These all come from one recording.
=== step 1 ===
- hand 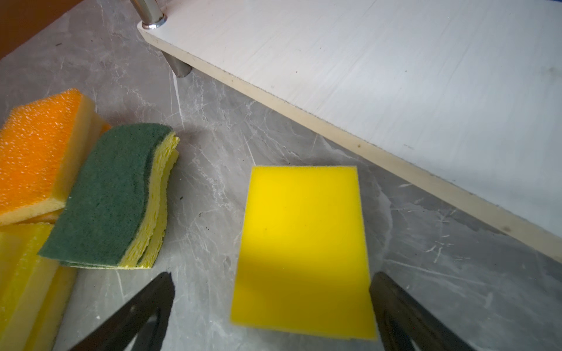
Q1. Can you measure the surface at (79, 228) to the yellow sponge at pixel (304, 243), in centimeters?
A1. 15.8 cm

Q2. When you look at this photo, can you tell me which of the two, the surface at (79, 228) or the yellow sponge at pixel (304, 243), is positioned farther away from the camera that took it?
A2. The surface at (79, 228)

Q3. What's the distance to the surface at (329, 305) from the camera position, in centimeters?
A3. 9.7 cm

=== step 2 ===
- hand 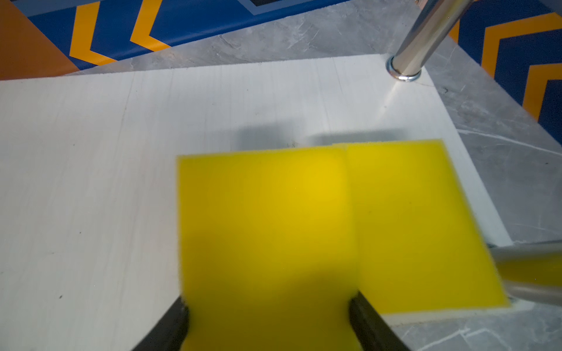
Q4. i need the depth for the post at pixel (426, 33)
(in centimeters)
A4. 14.7 cm

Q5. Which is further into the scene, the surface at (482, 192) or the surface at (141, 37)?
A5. The surface at (141, 37)

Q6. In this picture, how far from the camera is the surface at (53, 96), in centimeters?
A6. 17.1 cm

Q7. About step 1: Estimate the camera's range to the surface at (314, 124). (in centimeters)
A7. 14.5 cm

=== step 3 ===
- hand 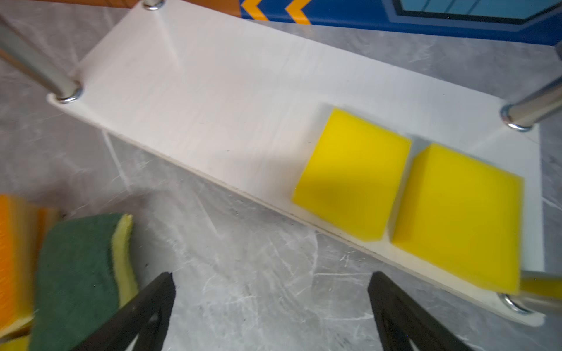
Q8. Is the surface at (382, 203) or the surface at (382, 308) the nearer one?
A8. The surface at (382, 308)

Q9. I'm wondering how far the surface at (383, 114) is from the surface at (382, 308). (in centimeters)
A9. 17.9 cm

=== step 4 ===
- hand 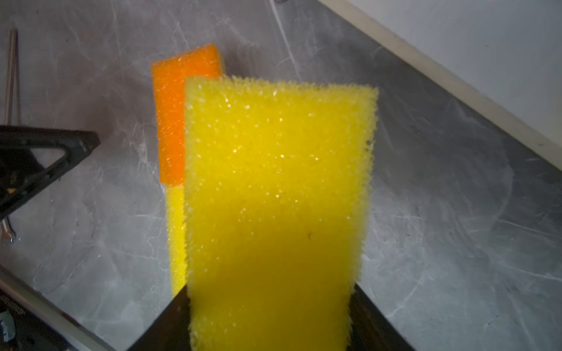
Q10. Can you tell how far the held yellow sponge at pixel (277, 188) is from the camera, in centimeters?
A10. 7.2 cm

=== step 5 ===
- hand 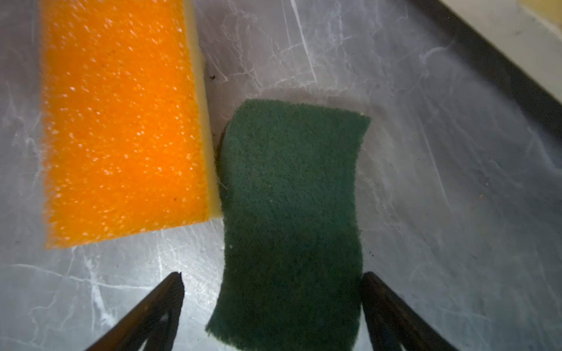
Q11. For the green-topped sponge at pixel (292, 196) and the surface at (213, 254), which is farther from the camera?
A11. The surface at (213, 254)

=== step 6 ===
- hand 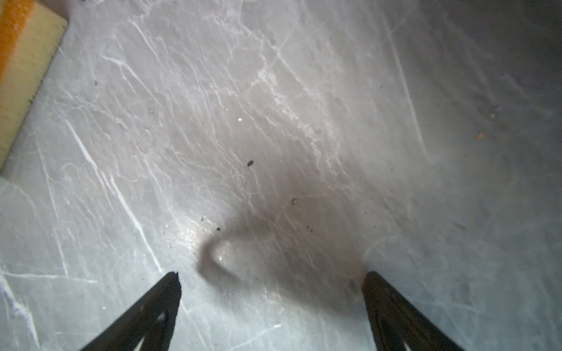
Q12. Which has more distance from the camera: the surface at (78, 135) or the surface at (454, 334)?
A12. The surface at (78, 135)

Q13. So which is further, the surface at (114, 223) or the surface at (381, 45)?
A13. The surface at (114, 223)

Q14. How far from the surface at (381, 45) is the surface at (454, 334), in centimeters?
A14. 13.2 cm

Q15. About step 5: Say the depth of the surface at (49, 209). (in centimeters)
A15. 8.4 cm

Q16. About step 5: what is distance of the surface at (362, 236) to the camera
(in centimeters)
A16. 13.9 cm

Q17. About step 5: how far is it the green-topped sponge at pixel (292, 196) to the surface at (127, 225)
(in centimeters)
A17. 7.1 cm

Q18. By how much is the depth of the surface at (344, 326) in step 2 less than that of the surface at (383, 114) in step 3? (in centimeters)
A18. 13.7 cm

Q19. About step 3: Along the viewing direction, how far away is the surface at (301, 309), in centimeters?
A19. 20.5 cm

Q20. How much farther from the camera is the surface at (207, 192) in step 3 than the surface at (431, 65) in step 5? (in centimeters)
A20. 10.0 cm

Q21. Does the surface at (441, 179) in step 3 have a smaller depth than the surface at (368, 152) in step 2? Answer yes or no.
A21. No

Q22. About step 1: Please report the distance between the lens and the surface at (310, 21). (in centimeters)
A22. 19.2 cm

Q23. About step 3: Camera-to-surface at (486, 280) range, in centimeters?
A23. 13.4 cm

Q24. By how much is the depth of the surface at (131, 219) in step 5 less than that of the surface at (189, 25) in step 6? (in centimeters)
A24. 2.1 cm

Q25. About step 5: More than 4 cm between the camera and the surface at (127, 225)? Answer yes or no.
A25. Yes

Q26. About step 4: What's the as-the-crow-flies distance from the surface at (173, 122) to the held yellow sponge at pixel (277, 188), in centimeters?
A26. 15.5 cm

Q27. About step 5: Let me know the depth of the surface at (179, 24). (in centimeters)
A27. 9.2 cm

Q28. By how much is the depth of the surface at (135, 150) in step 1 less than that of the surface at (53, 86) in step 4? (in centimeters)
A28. 12.1 cm

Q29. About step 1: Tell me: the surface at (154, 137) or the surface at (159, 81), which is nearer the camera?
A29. The surface at (154, 137)

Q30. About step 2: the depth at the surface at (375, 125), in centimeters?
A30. 15.9 cm

